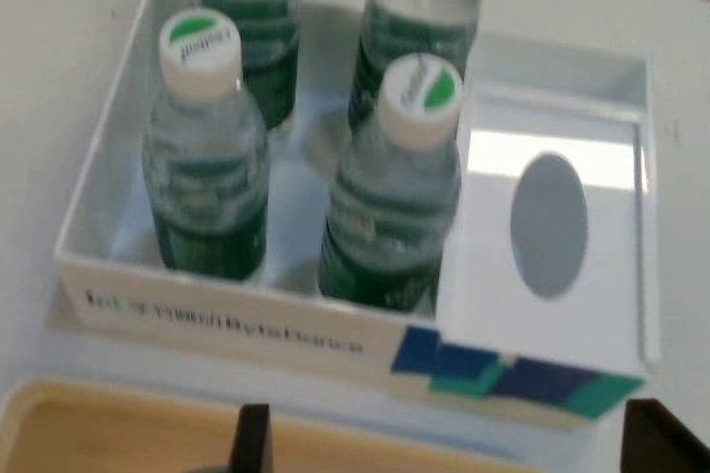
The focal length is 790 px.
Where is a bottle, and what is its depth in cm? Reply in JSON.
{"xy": [205, 144], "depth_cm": 33.8}
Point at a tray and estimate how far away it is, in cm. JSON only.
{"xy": [71, 444], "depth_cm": 43.1}
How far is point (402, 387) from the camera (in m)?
0.452
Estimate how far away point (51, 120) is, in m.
0.525
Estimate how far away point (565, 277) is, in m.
0.410
